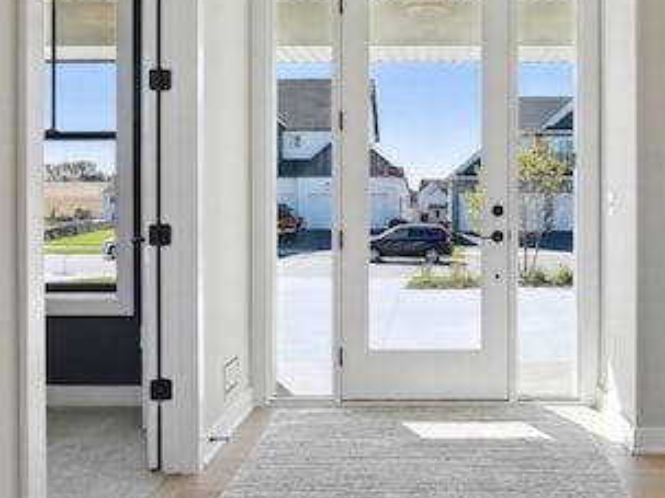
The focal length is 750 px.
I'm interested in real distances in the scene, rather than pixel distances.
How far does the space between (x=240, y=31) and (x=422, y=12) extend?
968mm

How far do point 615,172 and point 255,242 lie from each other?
1911 mm

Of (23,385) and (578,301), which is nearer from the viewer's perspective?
(23,385)

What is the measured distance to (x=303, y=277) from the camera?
13.7ft

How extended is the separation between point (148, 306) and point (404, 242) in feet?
4.69

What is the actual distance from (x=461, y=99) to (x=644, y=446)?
1.94 meters

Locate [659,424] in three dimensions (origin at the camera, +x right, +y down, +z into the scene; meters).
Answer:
(1.45, 0.78, 3.21)

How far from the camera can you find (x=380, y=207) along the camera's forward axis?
402cm

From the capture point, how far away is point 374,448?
337 centimetres

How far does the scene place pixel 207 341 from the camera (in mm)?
3334

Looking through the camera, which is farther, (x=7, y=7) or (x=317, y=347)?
(x=317, y=347)

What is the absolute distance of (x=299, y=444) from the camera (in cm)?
347

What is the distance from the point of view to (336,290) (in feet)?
13.4

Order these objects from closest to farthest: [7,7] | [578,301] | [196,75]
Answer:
[7,7], [196,75], [578,301]

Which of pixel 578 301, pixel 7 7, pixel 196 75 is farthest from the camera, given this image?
pixel 578 301

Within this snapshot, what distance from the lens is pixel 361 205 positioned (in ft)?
13.2

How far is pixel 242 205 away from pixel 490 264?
1.35 meters

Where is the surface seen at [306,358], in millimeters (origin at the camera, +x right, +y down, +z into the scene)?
(-135, 613, 4283)

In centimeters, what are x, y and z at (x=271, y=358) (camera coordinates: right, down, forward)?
(-32, 59, 416)

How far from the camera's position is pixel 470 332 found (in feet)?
13.1

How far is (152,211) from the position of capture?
10.3 feet

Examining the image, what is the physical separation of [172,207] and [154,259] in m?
0.23

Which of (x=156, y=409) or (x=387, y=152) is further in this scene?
(x=387, y=152)
